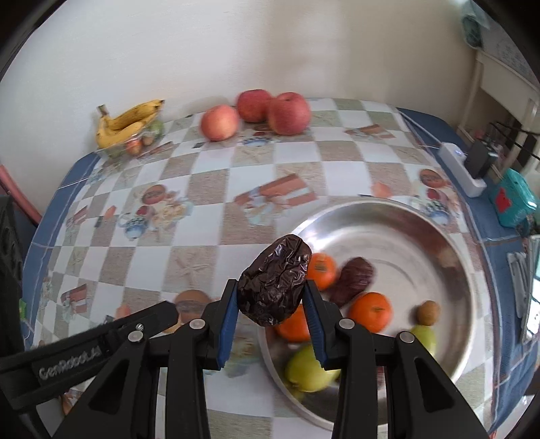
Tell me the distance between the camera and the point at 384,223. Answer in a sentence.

The range from the camera to the point at 384,223 is 20.6 cm.

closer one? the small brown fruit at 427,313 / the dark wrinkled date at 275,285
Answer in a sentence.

Of the small brown fruit at 427,313 and the dark wrinkled date at 275,285, the lower depth value goes to the dark wrinkled date.

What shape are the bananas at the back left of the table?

Long and curved

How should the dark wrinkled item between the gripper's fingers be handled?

Hold it with a light, steady grip so it doesn't get squashed or slip out.

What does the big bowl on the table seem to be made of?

Shiny metal, likely steel

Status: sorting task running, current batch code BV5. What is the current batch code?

The current batch code is BV5.

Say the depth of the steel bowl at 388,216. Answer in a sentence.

The depth of the steel bowl at 388,216 is 20.2 cm.

